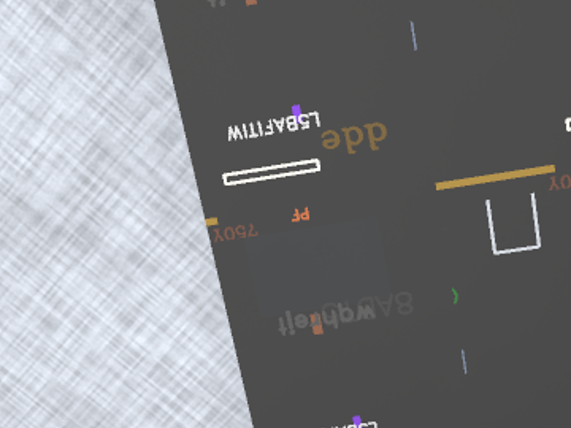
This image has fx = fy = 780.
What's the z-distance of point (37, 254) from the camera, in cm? 24.1 cm
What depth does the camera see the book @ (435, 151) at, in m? 0.198 m
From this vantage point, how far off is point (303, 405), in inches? 8.8 in
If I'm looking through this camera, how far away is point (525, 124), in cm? 19.3 cm
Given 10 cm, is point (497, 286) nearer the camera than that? no
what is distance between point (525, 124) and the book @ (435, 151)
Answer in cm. 2.4 cm
